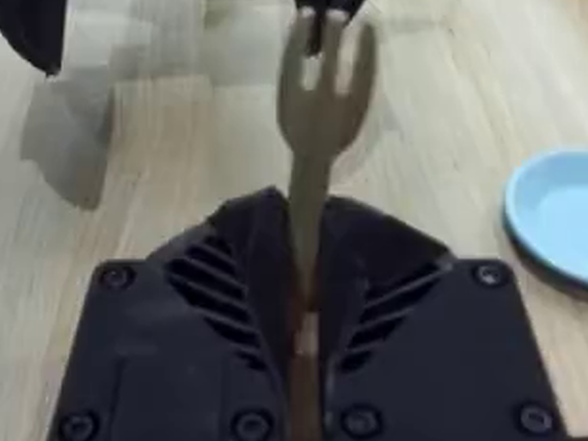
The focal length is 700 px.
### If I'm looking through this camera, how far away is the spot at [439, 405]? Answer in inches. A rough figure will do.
5 in

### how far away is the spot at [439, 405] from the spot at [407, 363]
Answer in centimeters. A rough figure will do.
1 cm

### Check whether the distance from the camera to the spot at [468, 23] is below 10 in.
no

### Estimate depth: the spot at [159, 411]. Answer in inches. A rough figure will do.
5 in

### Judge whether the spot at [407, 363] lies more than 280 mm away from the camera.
no

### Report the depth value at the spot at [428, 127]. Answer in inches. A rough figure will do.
14 in

